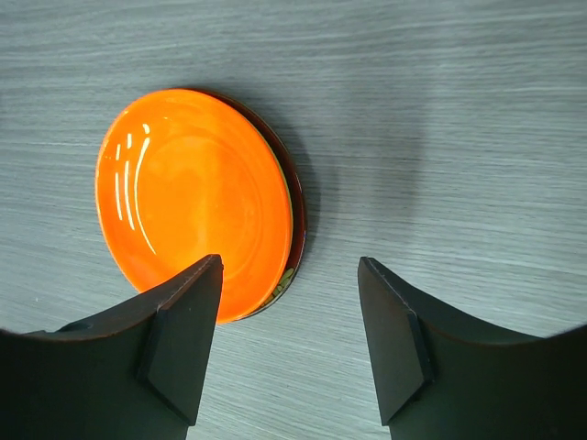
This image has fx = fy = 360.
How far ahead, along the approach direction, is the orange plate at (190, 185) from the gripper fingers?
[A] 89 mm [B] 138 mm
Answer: A
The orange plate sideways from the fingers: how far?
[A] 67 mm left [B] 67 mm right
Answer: A
